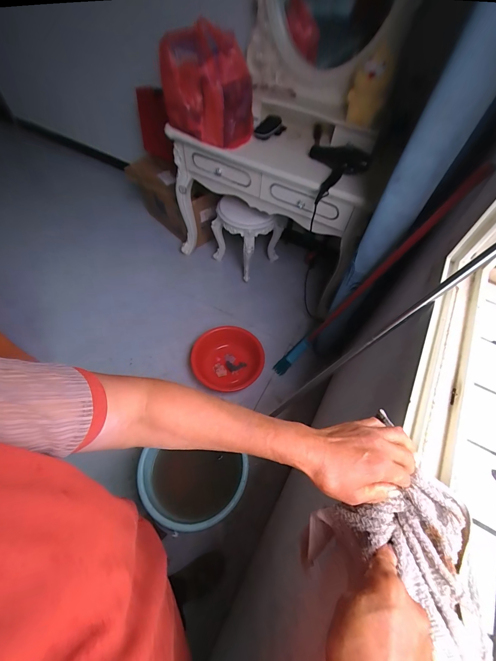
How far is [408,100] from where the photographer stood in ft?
3.844

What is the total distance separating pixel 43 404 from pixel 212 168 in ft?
4.163

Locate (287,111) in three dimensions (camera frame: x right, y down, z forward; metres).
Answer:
(0.160, -0.890, 1.154)

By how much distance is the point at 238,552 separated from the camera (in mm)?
1042

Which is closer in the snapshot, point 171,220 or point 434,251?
point 434,251

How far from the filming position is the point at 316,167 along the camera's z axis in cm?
111.0

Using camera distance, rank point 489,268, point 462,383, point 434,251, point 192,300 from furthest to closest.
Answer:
point 192,300 → point 434,251 → point 489,268 → point 462,383

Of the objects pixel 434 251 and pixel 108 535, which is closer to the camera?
pixel 108 535

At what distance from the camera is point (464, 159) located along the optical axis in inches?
25.77

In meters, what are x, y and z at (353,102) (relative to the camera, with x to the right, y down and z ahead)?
(0.427, -0.922, 1.146)

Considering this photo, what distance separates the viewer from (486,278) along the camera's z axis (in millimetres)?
556

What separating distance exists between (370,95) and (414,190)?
0.661 metres

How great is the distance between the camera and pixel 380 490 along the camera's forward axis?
322 millimetres

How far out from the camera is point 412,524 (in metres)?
0.317

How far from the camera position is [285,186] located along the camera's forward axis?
3.670 feet

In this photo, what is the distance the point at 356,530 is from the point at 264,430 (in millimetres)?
166

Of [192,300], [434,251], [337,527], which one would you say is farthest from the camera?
[192,300]

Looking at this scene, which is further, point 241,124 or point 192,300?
point 192,300

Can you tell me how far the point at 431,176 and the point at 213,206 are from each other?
3.880 feet

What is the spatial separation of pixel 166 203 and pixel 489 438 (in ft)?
5.904

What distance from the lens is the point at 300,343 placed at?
141.1 centimetres

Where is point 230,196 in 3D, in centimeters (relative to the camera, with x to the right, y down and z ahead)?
(-8.4, -64.5, 137.0)

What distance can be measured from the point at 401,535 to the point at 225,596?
979 mm
